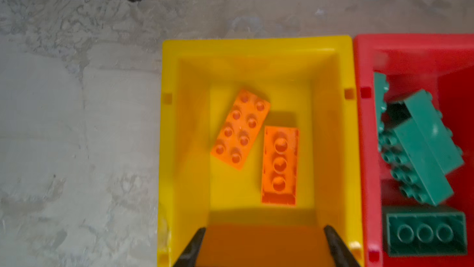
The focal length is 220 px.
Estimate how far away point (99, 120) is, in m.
0.213
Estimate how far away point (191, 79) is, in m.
0.159
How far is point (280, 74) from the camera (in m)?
0.185
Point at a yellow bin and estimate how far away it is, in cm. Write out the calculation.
Position in the image: (257, 46)
Edges: (160, 162), (359, 157)
Size in the image = √((359 − 160)² + (162 − 157)²) = 199 px
Actual size ≈ 11.9 cm
Distance = focal length × actual size ÷ size in the image = 220 × 11.9 ÷ 199 = 13.2 cm
